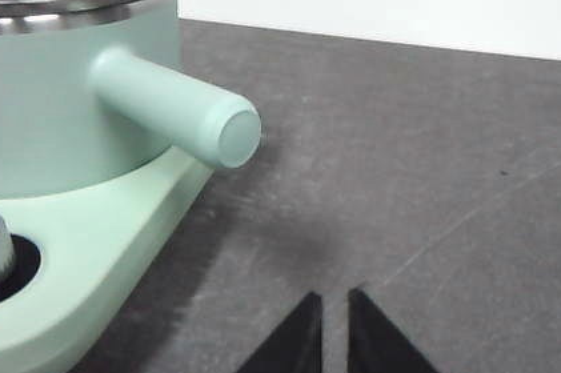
delta to the steamer at (23,104) (gripper frame) - 13.7 centimeters to the left; 0.2 centimeters up; 15.4 centimeters forward.
